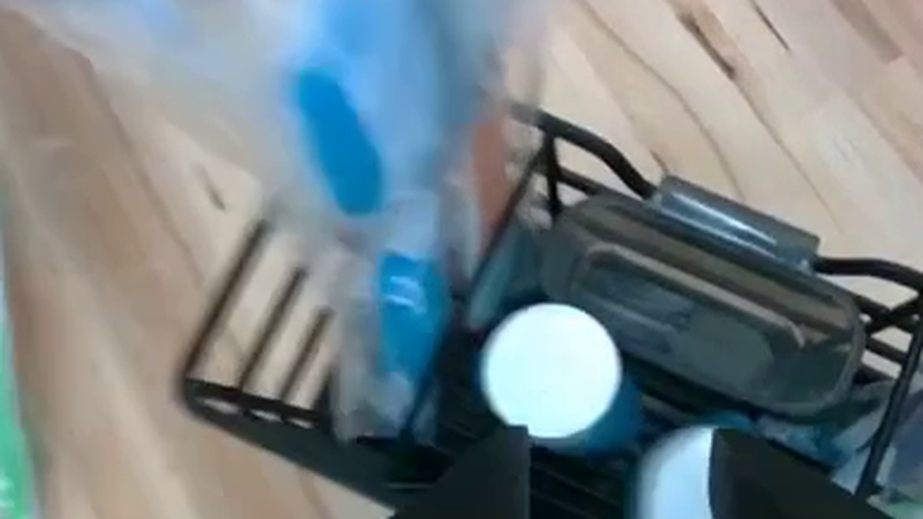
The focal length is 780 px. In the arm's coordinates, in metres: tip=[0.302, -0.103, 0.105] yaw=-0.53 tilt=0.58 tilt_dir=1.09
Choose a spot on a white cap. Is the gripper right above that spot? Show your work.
White cap: at (550, 372)
Where the gripper would land: (596, 479)
Gap right in the picture ≈ -0.011 m
Gap up in the picture ≈ 0.015 m
Picture right, in the arm's axes = (cos(yaw), sin(yaw)) = (cos(-0.53), sin(-0.53)) = (0.863, -0.506)
Picture up, in the arm's axes = (-sin(yaw), cos(yaw)) = (0.506, 0.863)
Move = gap right × picture right + gap up × picture up = -0.011 × (0.863, -0.506) + 0.015 × (0.506, 0.863) = (-0.002, 0.019) m
Target = tip + move = (0.302, -0.103) + (-0.002, 0.019) = (0.300, -0.084) m
Distance to move = √((-0.002)² + 0.019²) = 0.019 m
Lined up (within 0.02 m)? 0.019 < 0.02, so yes
